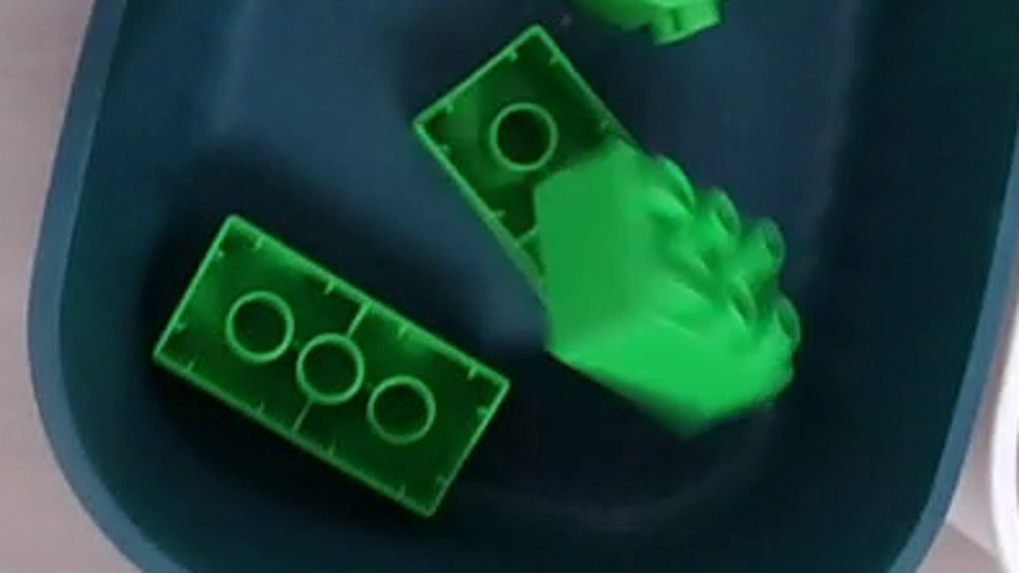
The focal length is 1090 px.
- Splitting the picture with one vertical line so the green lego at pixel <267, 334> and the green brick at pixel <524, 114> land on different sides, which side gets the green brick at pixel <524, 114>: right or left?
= right
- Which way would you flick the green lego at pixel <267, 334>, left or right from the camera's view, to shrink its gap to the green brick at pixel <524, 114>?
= right
